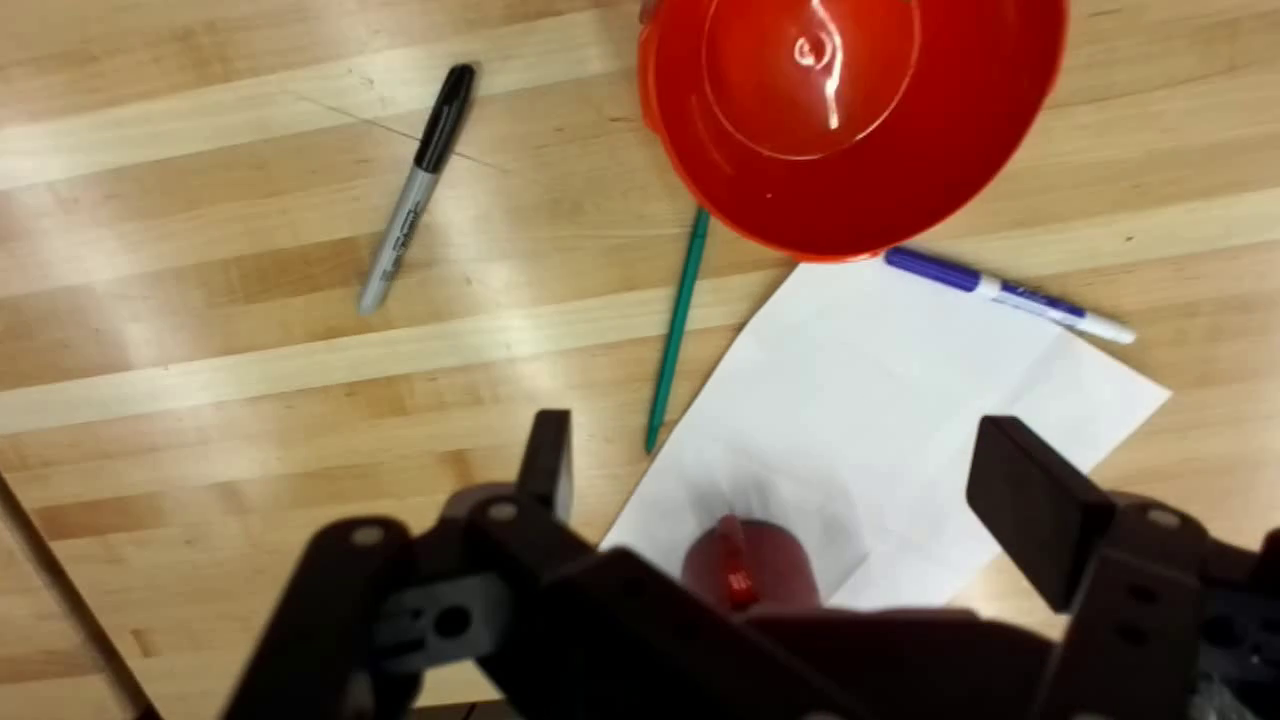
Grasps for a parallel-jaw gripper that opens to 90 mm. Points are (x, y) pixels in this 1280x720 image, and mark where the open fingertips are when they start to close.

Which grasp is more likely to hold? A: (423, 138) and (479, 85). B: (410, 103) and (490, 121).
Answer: B

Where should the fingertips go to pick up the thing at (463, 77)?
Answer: [[390, 94], [496, 171]]

